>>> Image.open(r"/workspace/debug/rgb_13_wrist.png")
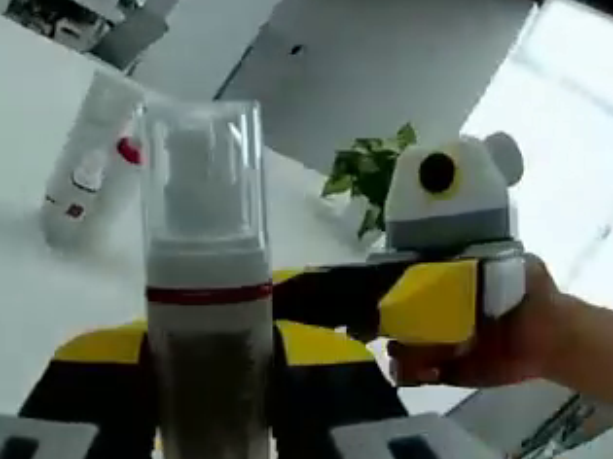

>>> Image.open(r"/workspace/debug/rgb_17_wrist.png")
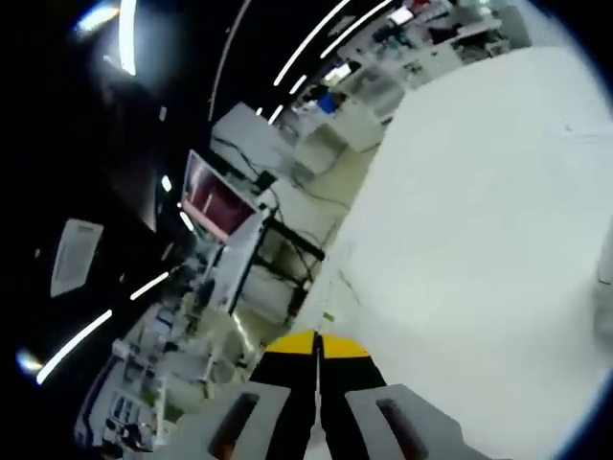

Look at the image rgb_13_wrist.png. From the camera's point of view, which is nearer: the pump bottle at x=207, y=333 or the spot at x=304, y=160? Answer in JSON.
{"result": "pump bottle at x=207, y=333"}

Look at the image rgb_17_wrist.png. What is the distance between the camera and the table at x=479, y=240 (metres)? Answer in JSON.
{"result_m": 0.2}

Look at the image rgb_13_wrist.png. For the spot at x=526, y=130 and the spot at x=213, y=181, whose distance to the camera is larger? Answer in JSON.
{"result": "spot at x=526, y=130"}

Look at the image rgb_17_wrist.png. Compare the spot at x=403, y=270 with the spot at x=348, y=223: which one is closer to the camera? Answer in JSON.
{"result": "spot at x=403, y=270"}

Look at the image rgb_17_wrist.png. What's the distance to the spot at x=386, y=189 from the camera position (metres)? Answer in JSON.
{"result_m": 0.4}

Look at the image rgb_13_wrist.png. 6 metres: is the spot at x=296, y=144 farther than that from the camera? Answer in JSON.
{"result": false}

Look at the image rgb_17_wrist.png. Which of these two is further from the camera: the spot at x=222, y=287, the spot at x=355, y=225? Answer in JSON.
{"result": "spot at x=222, y=287"}

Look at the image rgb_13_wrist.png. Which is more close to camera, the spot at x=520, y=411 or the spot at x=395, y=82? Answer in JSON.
{"result": "spot at x=520, y=411"}

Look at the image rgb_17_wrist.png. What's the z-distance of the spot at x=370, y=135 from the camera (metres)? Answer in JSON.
{"result_m": 2.2}

